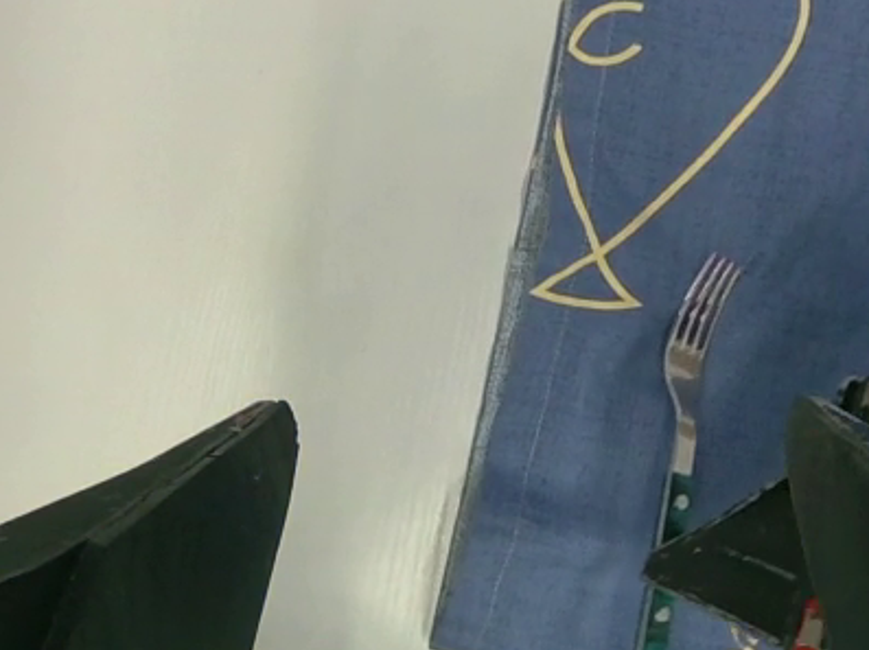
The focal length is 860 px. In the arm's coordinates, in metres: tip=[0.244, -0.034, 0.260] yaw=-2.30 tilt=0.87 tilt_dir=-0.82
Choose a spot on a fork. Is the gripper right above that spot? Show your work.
Fork: pixel (688, 340)
Going straight down, the gripper lands at: (487, 346)
Gap right in the picture ≈ 0.092 m
Gap up in the picture ≈ 0.002 m
Picture right, in the arm's axes = (cos(yaw), sin(yaw)) = (cos(-2.30), sin(-2.30)) = (-0.666, -0.746)
Picture up, in the arm's axes = (-sin(yaw), cos(yaw)) = (0.746, -0.666)
Move = gap right × picture right + gap up × picture up = 0.092 × (-0.666, -0.746) + 0.002 × (0.746, -0.666) = (-0.060, -0.070) m
Target = tip + move = (0.244, -0.034) + (-0.060, -0.070) = (0.184, -0.104) m
Distance to move = √((-0.060)² + (-0.070)²) = 0.092 m
Lined up (within 0.02 m)? 0.092 ≥ 0.02, so no
